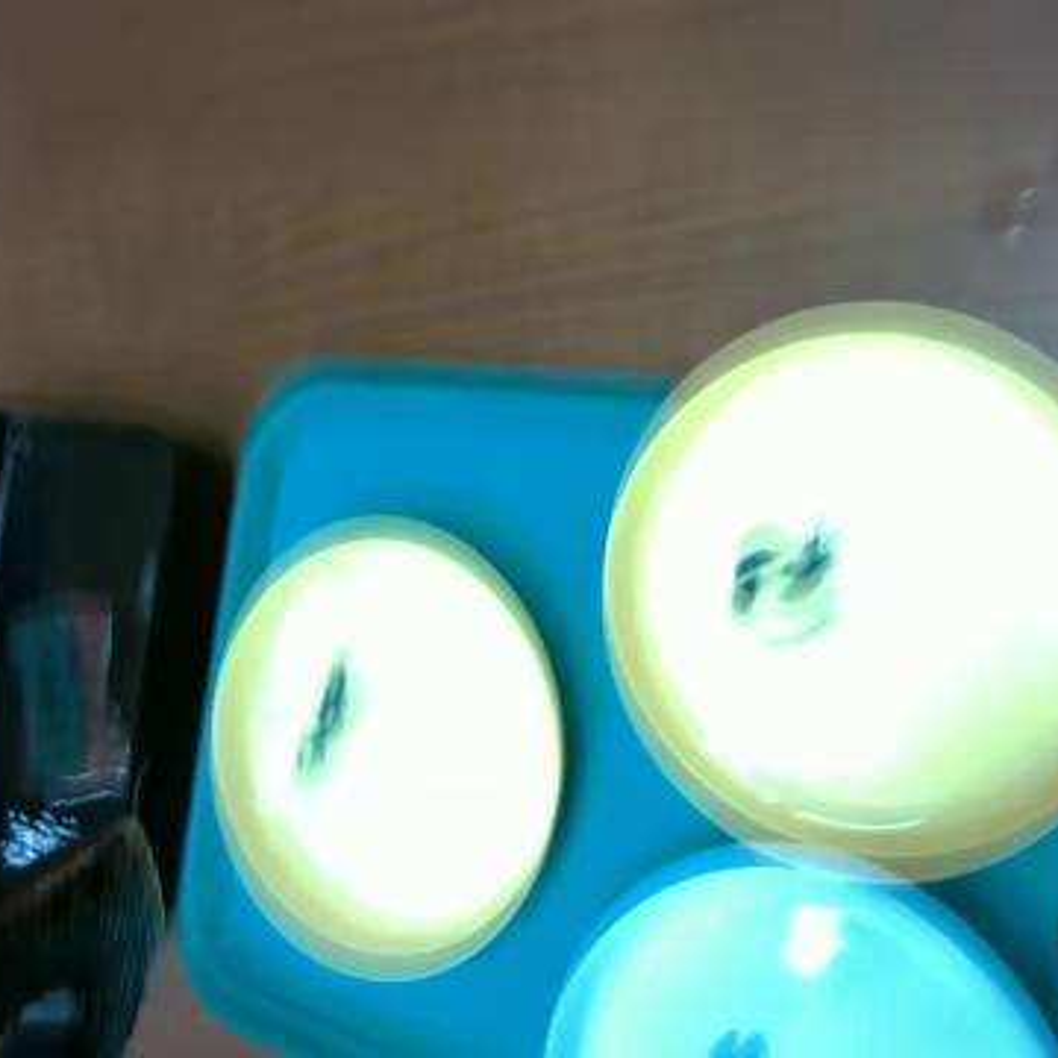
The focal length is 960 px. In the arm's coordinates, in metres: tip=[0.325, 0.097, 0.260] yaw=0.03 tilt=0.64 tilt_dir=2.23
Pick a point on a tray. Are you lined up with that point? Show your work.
Tray: at (442, 442)
Spot straight below the gripper: (907, 677)
Offset right in the image ≈ -0.204 m
Offset up in the image ≈ 0.097 m
Image right, in the arm's axes = (cos(yaw), sin(yaw)) = (cos(0.03), sin(0.03)) = (1.000, 0.030)
Image up, in the arm's axes = (-sin(yaw), cos(yaw)) = (-0.030, 1.000)
Move = offset right × image right + offset up × image up = -0.204 × (1.000, 0.030) + 0.097 × (-0.030, 1.000) = (-0.207, 0.091) m
New position = tip + move = (0.325, 0.097) + (-0.207, 0.091) = (0.118, 0.188) m
Length of the move = √((-0.207)² + 0.091²) = 0.226 m
Lined up (within 0.02 m)? 0.226 ≥ 0.02, so no
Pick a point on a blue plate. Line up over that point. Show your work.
Blue plate: at (806, 956)
Spot straight below the gripper: (907, 677)
Offset right in the image ≈ -0.036 m
Offset up in the image ≈ -0.102 m
Image right, in the arm's axes = (cos(yaw), sin(yaw)) = (cos(0.03), sin(0.03)) = (1.000, 0.030)
Image up, in the arm's axes = (-sin(yaw), cos(yaw)) = (-0.030, 1.000)
Move = offset right × image right + offset up × image up = -0.036 × (1.000, 0.030) + (-0.102) × (-0.030, 1.000) = (-0.033, -0.103) m
New position = tip + move = (0.325, 0.097) + (-0.033, -0.103) = (0.292, -0.006) m
Length of the move = √((-0.033)² + (-0.103)²) = 0.108 m
Lined up to begin with (within 0.02 m)? 0.108 ≥ 0.02, so no
